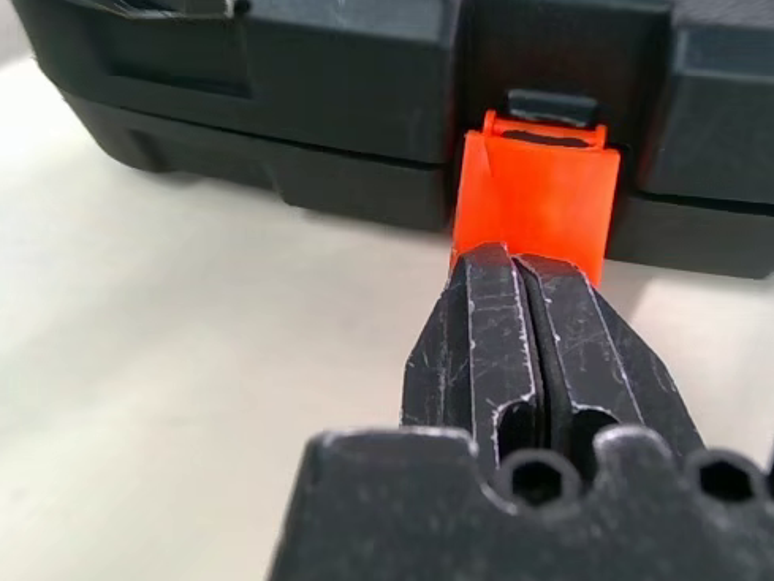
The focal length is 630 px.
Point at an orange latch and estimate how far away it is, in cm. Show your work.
Pixel: (532, 195)
Opposite edges: (462, 186), (611, 206)
Size in pixels = √((611 - 462)² + (206 - 186)²) = 150 px
Physical size ≈ 2.5 cm
Depth = focal length × physical size / size in pixels = 630 × 2.5 / 150 = 10.5 cm
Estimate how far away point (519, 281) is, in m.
0.09
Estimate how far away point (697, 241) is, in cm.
12.8
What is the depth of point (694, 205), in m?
0.12
